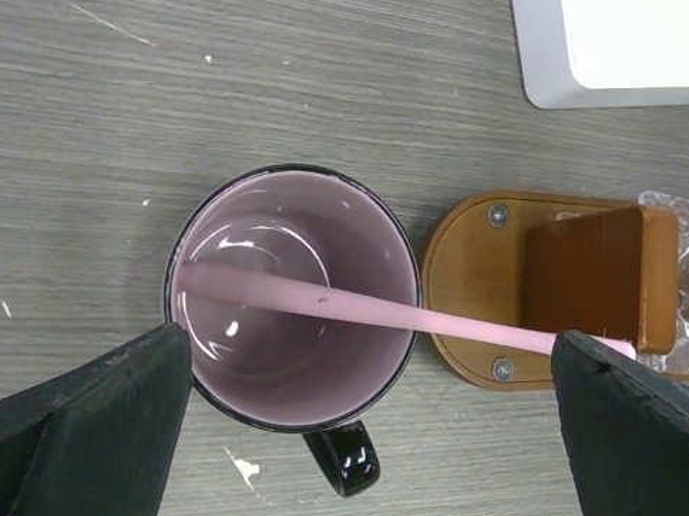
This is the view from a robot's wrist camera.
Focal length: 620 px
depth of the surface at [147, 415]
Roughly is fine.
Its depth is about 12 centimeters.
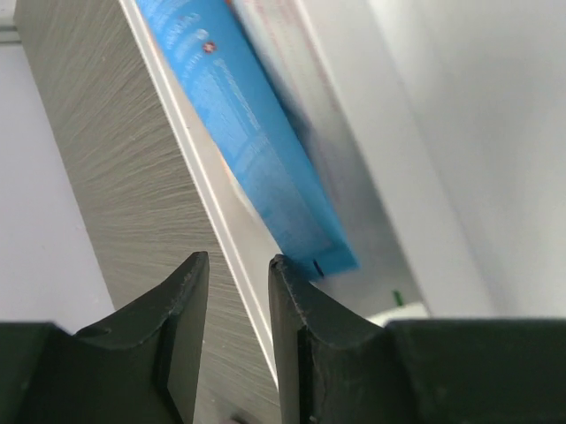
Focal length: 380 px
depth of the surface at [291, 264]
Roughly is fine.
Its depth is about 13 centimeters.
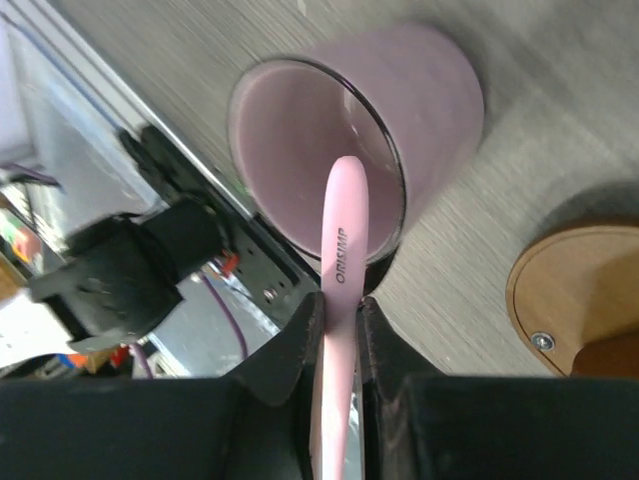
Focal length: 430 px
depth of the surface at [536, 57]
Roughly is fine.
Its depth is about 17 centimeters.
